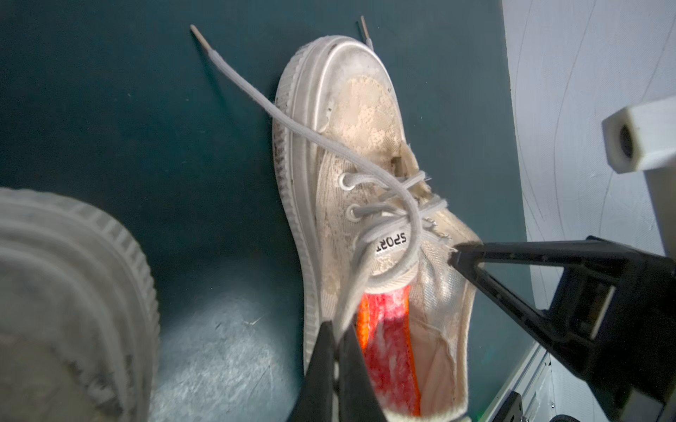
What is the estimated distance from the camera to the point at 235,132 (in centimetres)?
13.8

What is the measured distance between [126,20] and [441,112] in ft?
0.927

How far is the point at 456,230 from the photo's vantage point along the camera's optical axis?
0.168 metres

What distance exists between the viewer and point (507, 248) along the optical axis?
0.154 m

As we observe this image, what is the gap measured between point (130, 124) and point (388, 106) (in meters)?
0.153

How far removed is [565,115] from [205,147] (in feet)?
1.947

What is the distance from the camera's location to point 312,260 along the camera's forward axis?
0.142 m

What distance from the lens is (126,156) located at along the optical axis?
0.357 feet

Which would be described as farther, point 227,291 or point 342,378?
point 227,291

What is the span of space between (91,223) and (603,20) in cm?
67.5

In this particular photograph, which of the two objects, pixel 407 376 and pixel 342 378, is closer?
pixel 342 378

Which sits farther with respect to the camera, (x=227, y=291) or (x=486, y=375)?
(x=486, y=375)

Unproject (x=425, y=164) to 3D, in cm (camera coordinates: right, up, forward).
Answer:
(9.7, 4.3, 25.5)

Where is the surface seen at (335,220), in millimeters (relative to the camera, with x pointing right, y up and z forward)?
(0, -8, 141)

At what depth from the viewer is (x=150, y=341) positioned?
0.090 m

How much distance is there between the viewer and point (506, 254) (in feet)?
0.503

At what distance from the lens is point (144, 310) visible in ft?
0.295
